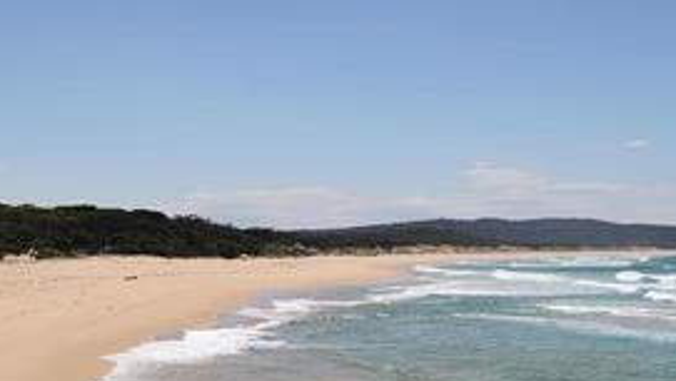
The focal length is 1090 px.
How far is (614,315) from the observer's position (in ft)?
122

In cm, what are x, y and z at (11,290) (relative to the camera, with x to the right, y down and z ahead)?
(-1117, 354, 3953)

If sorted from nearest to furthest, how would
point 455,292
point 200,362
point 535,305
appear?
point 200,362 < point 535,305 < point 455,292

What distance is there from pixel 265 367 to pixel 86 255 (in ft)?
148

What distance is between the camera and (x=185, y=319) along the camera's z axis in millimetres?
33371

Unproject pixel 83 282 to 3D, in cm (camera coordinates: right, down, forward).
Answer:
(-996, 374, 4496)

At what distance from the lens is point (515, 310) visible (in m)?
39.3

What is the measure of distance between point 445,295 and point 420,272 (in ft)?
83.6

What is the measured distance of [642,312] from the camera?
3830cm

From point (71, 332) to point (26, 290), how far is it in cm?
1221

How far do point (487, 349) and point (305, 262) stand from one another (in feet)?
168

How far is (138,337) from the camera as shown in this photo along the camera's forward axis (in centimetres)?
2840

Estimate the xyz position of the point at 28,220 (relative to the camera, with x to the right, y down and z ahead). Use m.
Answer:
(-18.39, 1.96, 69.12)

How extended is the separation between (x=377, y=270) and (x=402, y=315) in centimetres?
3475

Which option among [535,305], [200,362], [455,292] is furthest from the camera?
[455,292]

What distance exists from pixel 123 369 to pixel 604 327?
15758mm

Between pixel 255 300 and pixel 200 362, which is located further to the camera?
pixel 255 300

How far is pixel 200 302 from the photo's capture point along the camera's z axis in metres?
39.6

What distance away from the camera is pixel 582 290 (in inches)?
2138

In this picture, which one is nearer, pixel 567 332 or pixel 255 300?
pixel 567 332

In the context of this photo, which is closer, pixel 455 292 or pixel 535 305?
pixel 535 305

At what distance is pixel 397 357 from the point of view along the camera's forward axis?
2478 centimetres

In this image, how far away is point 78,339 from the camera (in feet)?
88.6
